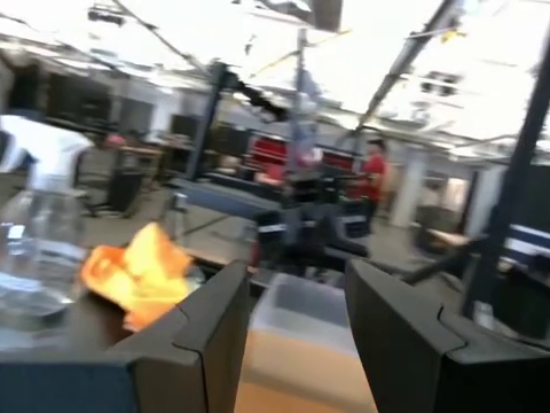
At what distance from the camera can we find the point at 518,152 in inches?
27.94

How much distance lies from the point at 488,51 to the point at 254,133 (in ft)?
10.591

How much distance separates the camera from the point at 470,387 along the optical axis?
0.052m

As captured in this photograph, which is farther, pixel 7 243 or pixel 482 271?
pixel 482 271

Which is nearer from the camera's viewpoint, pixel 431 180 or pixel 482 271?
pixel 482 271

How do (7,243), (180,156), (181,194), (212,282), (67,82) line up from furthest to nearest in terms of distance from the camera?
1. (180,156)
2. (67,82)
3. (181,194)
4. (7,243)
5. (212,282)

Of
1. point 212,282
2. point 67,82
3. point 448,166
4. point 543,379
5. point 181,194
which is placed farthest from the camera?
point 448,166

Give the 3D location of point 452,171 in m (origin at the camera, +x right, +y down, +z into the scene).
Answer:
(2.341, -0.462, 4.977)

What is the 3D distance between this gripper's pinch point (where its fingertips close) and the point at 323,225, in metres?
0.500

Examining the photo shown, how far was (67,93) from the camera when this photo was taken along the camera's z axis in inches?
167.24

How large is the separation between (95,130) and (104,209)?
990 mm

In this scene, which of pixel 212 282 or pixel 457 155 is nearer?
pixel 212 282

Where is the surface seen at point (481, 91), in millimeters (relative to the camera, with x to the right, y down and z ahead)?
(2705, -1509, 4922)

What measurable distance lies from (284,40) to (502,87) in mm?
2961

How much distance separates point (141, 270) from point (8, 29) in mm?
5746

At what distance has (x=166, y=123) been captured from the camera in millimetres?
5526

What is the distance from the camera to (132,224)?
418.1 cm

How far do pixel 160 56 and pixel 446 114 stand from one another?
4.069 metres

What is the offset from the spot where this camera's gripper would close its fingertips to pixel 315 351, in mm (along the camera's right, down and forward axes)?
(42, 155, 337)

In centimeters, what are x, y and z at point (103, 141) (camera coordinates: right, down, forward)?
(-216.9, -81.8, 462.0)

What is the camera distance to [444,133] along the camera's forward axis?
16.704 feet

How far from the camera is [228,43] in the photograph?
17.383 ft

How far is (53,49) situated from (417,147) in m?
5.117

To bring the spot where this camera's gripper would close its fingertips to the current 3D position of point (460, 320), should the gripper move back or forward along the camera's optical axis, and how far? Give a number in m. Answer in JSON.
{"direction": "back", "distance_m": 0.040}

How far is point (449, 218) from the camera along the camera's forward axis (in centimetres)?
494.3

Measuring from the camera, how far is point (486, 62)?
15.696 feet

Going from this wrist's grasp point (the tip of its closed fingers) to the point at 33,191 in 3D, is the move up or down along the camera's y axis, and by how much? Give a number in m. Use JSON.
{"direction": "up", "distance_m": 0.034}
